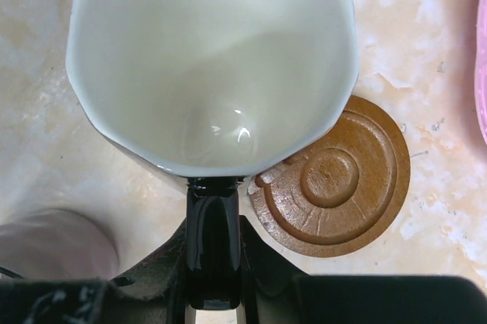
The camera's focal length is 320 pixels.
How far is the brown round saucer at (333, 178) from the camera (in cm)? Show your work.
Real size ≈ 10.7 cm
Opposite edges: (277, 240), (402, 135)
Size in the image = √((402 − 277)² + (240 − 135)²) = 163 px
Depth = focal length × real size ÷ size in the image = 320 × 10.7 ÷ 163 = 21.0 cm
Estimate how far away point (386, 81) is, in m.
0.208
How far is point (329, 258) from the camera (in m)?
0.227
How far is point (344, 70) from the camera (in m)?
0.103
